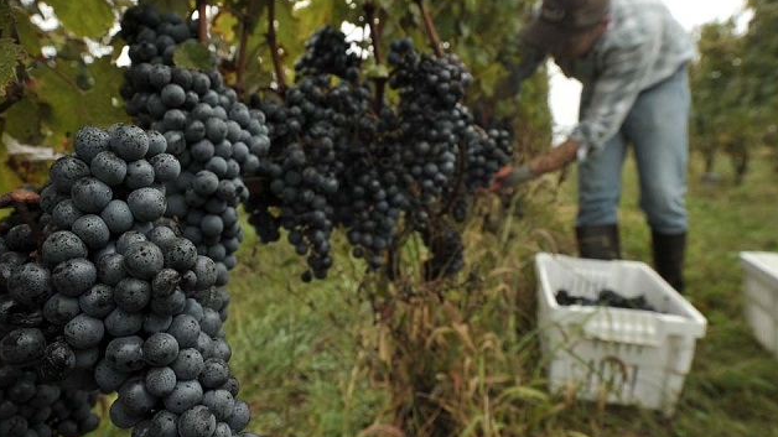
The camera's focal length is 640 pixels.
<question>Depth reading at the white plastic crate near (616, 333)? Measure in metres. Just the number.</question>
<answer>1.72</answer>
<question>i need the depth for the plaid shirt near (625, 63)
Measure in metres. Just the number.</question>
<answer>2.03</answer>
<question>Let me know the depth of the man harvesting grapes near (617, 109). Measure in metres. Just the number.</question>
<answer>2.04</answer>
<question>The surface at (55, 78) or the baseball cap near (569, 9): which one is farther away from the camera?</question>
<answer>baseball cap near (569, 9)</answer>
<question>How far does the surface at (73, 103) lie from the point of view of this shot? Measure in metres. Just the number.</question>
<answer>0.87</answer>
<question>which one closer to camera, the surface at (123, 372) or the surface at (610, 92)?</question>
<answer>surface at (123, 372)</answer>
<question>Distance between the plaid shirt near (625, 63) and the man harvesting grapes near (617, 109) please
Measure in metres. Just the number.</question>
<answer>0.15</answer>
